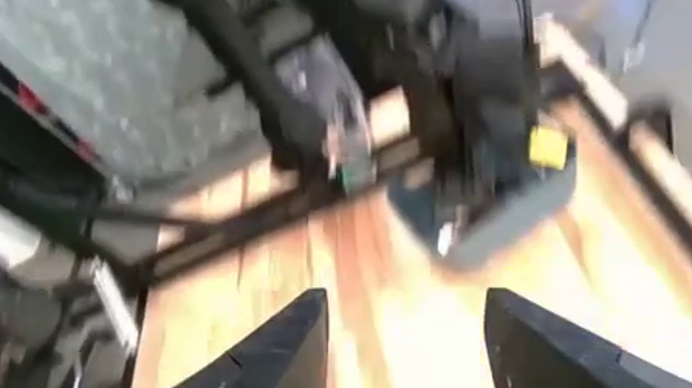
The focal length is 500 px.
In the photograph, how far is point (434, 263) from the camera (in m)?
0.61

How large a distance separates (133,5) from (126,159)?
0.84 m

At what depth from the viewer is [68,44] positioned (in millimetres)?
2241

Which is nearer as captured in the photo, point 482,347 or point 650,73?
point 482,347

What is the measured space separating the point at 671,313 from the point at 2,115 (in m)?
2.88

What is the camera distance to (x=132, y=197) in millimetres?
2828

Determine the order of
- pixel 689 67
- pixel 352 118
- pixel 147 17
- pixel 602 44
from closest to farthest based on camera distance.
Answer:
pixel 352 118
pixel 689 67
pixel 602 44
pixel 147 17

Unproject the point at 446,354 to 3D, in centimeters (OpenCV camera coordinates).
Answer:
(10.9, 17.4, 52.8)

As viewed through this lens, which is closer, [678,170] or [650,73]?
[678,170]

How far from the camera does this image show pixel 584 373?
65mm

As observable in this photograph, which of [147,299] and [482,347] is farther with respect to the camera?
[147,299]

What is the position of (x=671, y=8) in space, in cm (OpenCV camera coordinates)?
(121.3, -69.2, 185.1)

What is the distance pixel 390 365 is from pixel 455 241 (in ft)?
0.52

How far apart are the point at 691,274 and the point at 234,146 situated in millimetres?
2420

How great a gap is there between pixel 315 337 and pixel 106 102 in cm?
265.7

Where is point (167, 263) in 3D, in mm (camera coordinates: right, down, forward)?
(-298, 118, 849)

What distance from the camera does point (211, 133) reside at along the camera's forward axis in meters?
2.61

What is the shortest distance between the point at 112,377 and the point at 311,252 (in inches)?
14.36

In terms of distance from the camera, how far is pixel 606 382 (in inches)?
2.43

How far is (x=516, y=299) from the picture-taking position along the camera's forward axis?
0.316ft

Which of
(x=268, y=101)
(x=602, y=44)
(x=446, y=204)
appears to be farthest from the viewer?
(x=602, y=44)

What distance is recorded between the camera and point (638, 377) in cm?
6.3

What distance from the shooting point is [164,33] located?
2.26 metres
